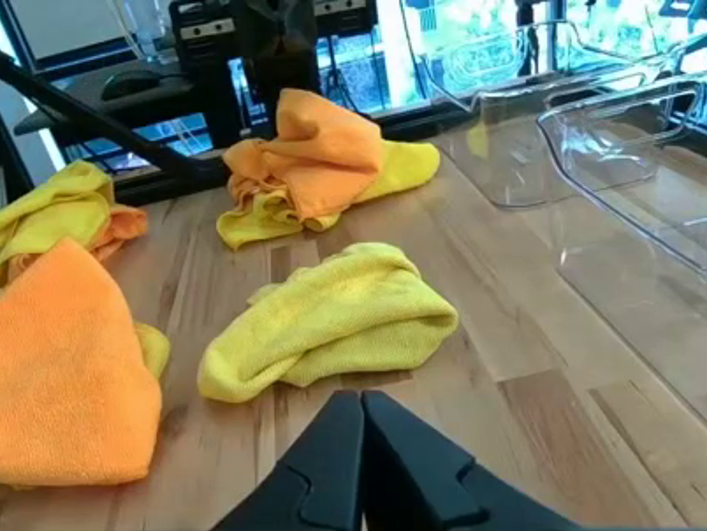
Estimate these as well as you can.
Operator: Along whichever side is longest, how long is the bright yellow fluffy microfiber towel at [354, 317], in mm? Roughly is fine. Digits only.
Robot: 143
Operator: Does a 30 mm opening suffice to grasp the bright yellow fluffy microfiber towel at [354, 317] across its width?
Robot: no
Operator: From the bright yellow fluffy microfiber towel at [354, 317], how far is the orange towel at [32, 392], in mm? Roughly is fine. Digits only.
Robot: 201
